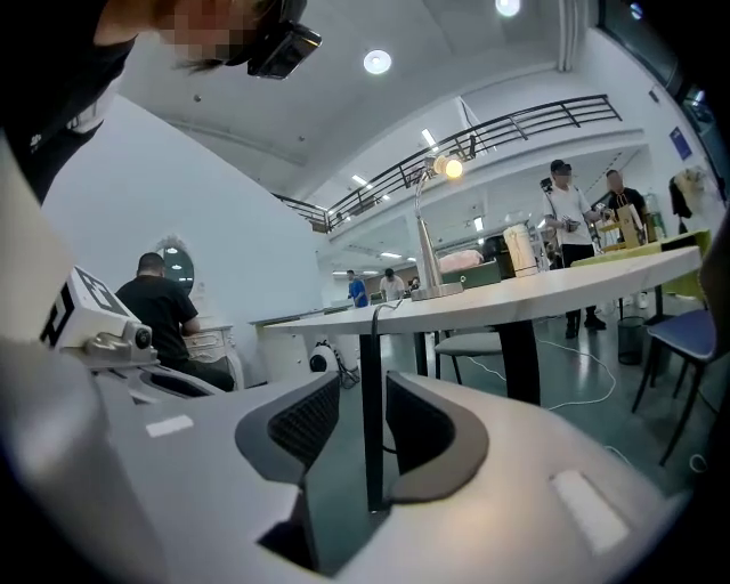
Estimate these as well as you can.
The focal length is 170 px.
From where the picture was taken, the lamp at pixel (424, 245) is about 1.5 feet away.
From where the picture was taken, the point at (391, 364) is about 6.3 feet away.
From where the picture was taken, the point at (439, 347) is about 2.9 feet away.
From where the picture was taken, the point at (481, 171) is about 7.4 feet away.
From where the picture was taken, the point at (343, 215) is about 16.2 feet away.
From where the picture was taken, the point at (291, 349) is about 4.2 feet away.
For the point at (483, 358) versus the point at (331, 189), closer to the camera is the point at (483, 358).
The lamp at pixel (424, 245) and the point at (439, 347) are 2.2 feet apart.
